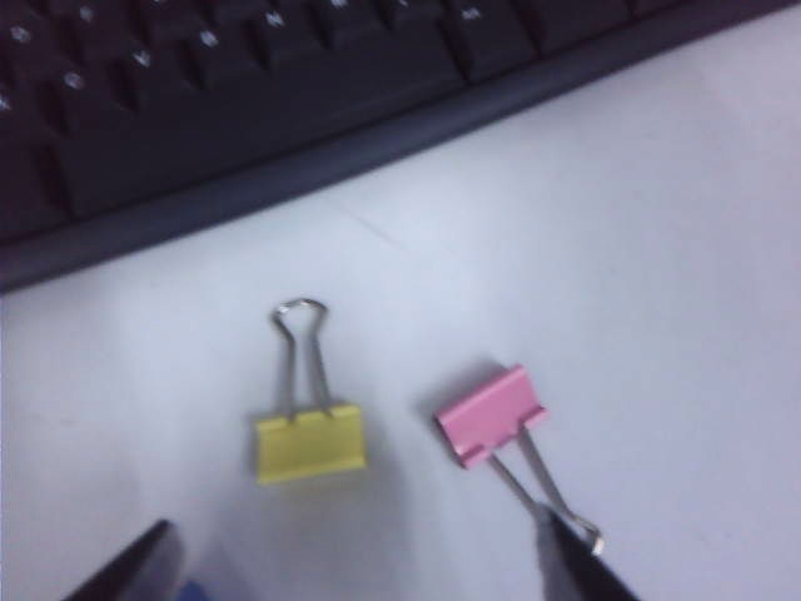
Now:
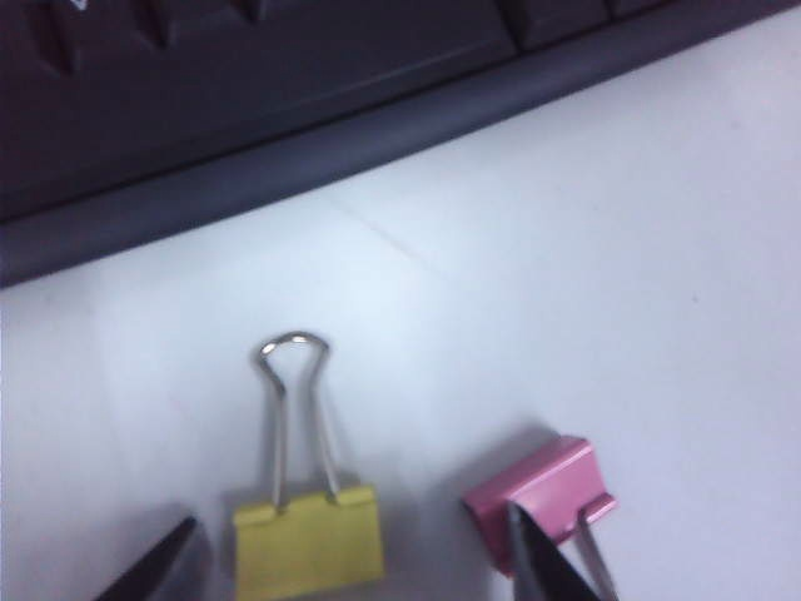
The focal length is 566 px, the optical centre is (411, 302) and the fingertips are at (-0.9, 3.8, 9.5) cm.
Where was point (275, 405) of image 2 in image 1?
[287, 350]
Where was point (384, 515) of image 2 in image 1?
[367, 424]
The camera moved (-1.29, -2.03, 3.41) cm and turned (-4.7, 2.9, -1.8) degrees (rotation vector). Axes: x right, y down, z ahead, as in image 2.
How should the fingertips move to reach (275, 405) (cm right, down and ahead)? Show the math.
In image 1: (287, 350)
Lens distortion: small
Corrected for the turn = (287, 350) rotated by (4.7, -2.9, 1.8) degrees = (256, 299)
Shift in y = 299 - 405 = -106 px
Pixels from centre = 299 - 302 = -3 px
Depth = (focal length * move down - pixels from centre * move ahead) / shift = (566 * (-2.03) - (-3) * 3.41) / (-106) = (-1148.98 - (-10.23)) / (-106) = -1138.75 / (-106) = 10.7 cm
Right of the camera = (x - centre x) * depth / focal length = (275 - 411) * 10.7 / 566 = -2.6 cm
Down from the camera = (y - centre y) * depth / focal length = (405 - 302) * 10.7 / 566 = 1.9 cm
Offset = (right, down, depth) - fingertips = (-2.6, 1.9, 10.7) - (-0.9, 3.8, 9.5) = (-1.7, -1.9, 1.2) cm
Would closing now pinch that exact spot? no
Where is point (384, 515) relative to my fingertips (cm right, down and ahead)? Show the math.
In image 1: (367, 424)
Lens distortion: small
Corrected for the turn = (367, 424) rotated by (4.7, -2.9, 1.8) degrees = (336, 375)
Shift in y = 375 - 515 = -140 px
Pixels from centre = 375 - 302 = 73 px
Depth = (focal length * move down - pixels from centre * move ahead) / shift = (566 * (-2.03) - 73 * 3.41) / (-140) = (-1148.98 - 248.93) / (-140) = -1397.91 / (-140) = 10.0 cm
Right of the camera = (x - centre x) * depth / focal length = (384 - 411) * 10.0 / 566 = -0.5 cm
Down from the camera = (y - centre y) * depth / focal length = (515 - 302) * 10.0 / 566 = 3.8 cm
Offset = (right, down, depth) - fingertips = (-0.5, 3.8, 10.0) - (-0.9, 3.8, 9.5) = (0.4, 0.0, 0.5) cm
Would closing now pinch that exact spot? yes
